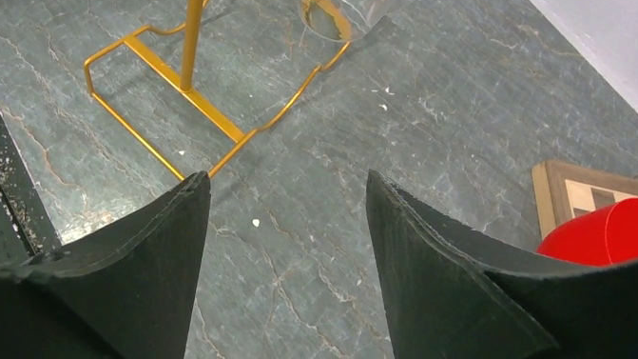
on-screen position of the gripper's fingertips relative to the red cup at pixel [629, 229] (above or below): above
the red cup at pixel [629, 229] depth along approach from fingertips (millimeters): 55
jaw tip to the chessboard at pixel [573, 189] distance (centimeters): 44.8
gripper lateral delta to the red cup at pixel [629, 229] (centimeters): 25.6 right
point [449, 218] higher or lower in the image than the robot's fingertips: lower
